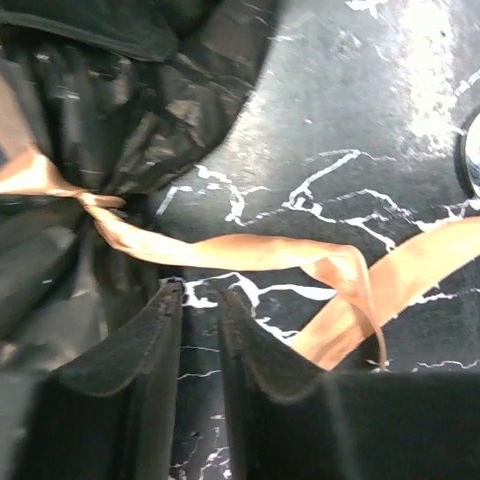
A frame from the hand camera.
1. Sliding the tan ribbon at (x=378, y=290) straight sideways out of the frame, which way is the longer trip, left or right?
Left.
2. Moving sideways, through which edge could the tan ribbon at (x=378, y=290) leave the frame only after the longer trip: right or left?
Left.
